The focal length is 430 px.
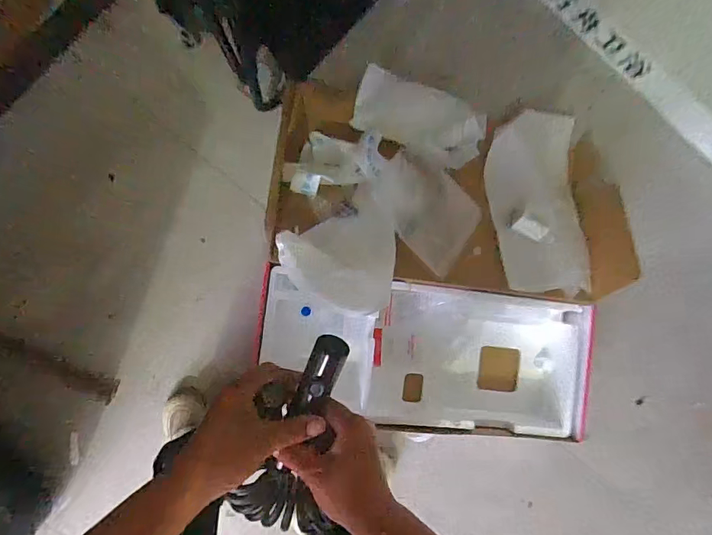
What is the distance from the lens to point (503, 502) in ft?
4.110

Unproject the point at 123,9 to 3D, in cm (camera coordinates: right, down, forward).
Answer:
(-42.9, -47.5, 80.0)

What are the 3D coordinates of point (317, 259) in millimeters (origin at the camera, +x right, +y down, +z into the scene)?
(-75, -16, 845)

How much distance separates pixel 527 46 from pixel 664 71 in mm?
294

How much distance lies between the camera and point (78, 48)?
2.598 ft

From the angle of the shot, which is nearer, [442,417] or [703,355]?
[442,417]

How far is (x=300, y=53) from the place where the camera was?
0.859m

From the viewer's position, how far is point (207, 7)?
2.589 feet

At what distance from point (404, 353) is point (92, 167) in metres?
0.752

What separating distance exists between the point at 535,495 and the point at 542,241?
30.23 inches

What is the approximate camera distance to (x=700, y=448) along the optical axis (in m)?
1.065

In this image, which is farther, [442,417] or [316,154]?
[442,417]

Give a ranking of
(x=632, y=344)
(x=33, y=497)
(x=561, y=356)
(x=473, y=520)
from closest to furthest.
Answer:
(x=33, y=497) < (x=561, y=356) < (x=632, y=344) < (x=473, y=520)

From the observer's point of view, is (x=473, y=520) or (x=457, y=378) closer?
(x=457, y=378)

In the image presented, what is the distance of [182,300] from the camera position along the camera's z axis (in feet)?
3.029

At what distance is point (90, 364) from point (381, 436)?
0.620 m

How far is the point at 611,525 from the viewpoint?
3.656ft

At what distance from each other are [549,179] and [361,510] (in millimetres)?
773

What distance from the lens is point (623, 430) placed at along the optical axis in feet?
3.594

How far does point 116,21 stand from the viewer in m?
0.804

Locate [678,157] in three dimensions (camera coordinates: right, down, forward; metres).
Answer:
(0.760, -0.259, 1.024)

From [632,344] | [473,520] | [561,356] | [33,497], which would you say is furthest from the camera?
[473,520]

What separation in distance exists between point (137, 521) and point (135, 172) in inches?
30.22
